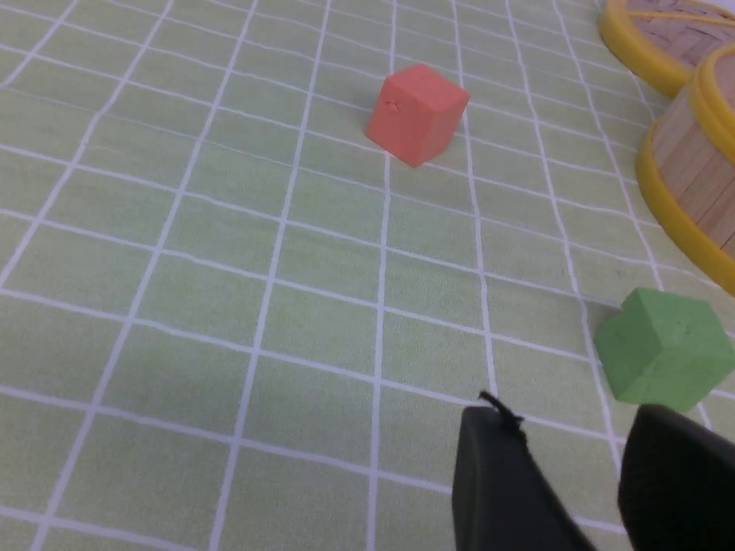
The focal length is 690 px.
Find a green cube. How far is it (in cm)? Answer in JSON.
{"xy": [664, 355], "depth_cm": 26.6}
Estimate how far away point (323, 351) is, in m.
0.266
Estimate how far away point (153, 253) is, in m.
0.280
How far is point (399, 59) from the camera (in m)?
0.453
